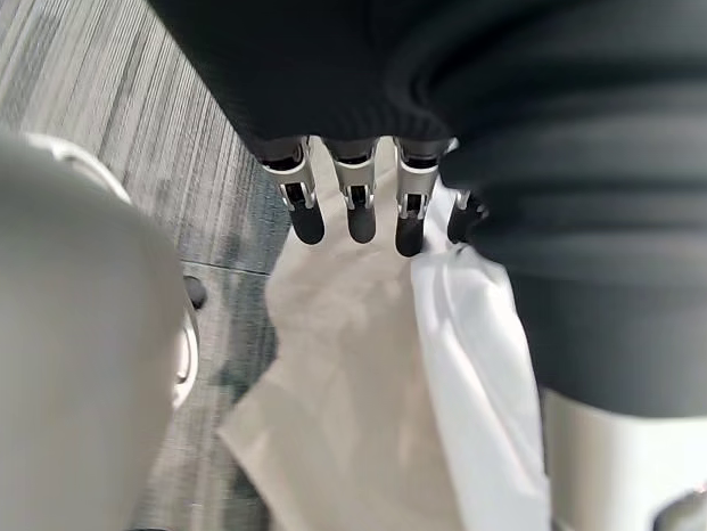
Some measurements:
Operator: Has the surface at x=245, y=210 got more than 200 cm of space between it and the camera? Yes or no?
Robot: No
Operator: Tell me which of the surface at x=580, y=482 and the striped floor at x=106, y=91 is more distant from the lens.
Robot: The striped floor at x=106, y=91
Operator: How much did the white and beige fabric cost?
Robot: The photo doesn't show what the fabric cost, so I can't tell.
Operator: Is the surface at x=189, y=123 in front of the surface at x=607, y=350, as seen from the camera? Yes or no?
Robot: No
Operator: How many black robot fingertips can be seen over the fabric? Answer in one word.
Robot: Four
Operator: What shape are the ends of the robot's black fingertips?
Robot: The ends of the black fingertips are rounded.
